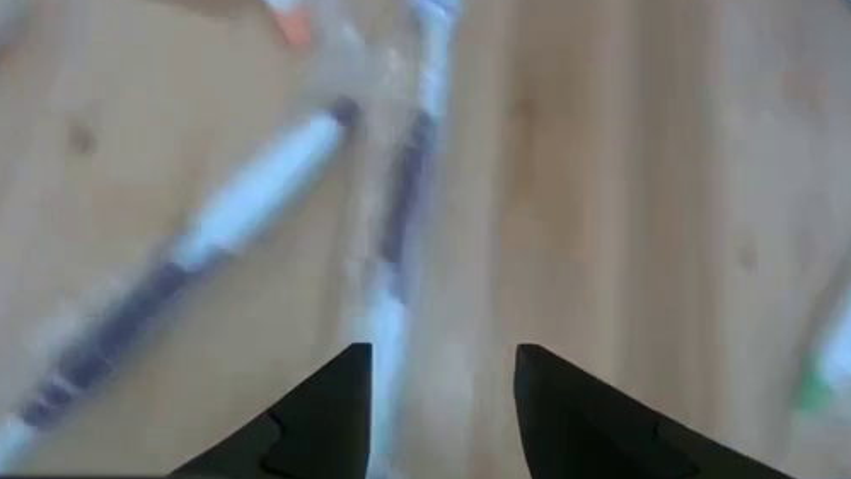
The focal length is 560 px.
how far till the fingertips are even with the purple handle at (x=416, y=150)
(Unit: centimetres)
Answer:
7.8 cm
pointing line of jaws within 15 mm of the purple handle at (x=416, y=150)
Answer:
no
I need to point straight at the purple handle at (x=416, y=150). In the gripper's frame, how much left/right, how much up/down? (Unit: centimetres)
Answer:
left by 0.3 cm; up by 3.1 cm
